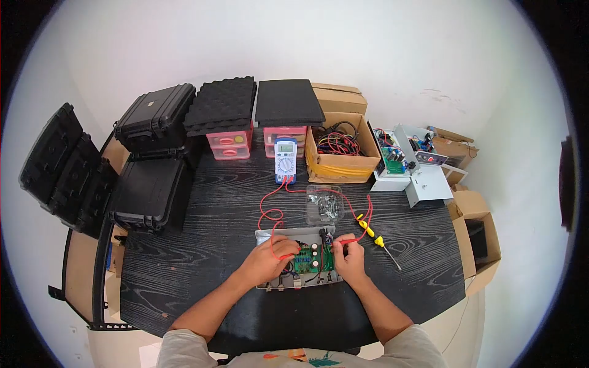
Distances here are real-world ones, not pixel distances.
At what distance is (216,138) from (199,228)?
11.59 inches

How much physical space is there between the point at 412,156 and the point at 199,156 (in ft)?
2.475

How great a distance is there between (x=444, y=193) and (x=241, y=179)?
75.8cm

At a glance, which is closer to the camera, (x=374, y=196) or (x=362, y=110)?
(x=374, y=196)

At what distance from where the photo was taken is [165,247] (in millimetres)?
456

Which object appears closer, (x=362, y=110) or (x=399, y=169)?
(x=399, y=169)

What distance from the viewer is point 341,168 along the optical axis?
52.9 cm

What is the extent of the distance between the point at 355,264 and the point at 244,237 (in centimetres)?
30.1

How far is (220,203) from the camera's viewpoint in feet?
1.811

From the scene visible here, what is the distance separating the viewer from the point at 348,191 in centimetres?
57.8

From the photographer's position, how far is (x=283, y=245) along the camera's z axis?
1.310 feet

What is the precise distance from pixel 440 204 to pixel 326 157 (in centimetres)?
53.1

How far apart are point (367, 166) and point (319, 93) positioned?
0.589m

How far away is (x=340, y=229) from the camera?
1.708 ft

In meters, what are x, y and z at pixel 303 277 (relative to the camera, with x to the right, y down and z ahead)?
(0.040, 0.226, 0.410)

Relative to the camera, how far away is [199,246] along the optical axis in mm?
471

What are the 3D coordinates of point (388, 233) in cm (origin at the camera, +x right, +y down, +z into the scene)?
(31.5, 15.4, 50.9)

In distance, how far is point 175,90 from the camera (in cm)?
47.9

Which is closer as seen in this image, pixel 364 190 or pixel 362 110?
pixel 364 190

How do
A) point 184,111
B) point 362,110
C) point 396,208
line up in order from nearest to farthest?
point 184,111 → point 396,208 → point 362,110

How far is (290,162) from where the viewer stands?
0.561 m

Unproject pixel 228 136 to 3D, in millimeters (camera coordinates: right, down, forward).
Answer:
(-184, -148, 563)

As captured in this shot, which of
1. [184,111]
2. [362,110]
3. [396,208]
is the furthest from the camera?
[362,110]
